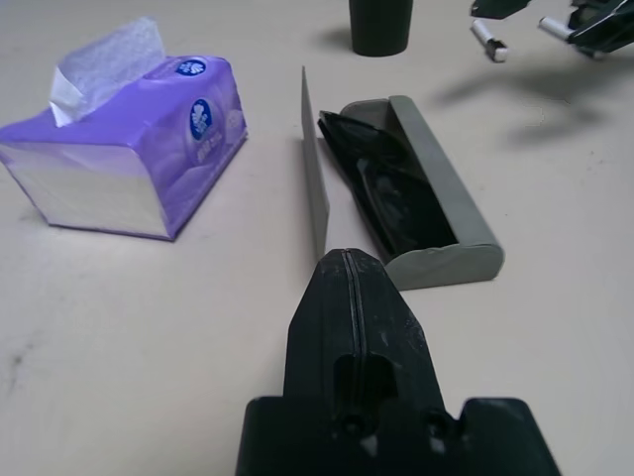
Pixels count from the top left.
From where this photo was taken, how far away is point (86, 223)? About 235 mm
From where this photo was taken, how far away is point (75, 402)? About 160 mm
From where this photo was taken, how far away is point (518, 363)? About 155 mm
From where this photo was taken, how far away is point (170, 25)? About 587 mm
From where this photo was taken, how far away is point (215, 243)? About 224 mm
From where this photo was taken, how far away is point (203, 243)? About 225 mm
